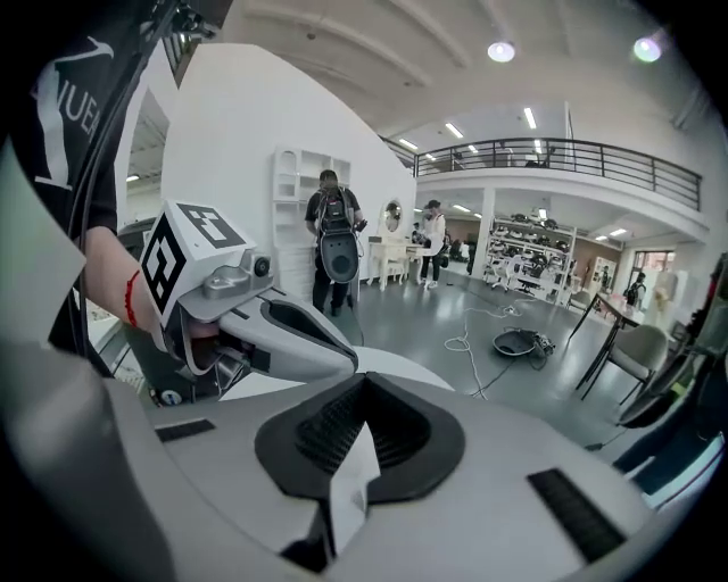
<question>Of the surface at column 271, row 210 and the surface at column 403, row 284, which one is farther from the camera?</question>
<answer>The surface at column 403, row 284, it's more distant.</answer>
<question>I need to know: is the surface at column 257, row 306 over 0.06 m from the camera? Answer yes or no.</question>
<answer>Yes.</answer>
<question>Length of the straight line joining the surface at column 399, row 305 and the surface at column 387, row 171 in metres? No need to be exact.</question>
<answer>I get 2.3 m.</answer>
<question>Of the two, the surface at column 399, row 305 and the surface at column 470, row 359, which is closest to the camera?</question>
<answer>The surface at column 470, row 359 sits closer.</answer>
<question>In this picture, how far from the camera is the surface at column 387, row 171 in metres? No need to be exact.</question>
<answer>Around 2.7 m.</answer>
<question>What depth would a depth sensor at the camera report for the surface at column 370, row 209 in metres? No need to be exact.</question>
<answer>I'd estimate 2.7 m.</answer>
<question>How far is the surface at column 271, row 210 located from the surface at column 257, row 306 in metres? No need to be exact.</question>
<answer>2.2 m</answer>
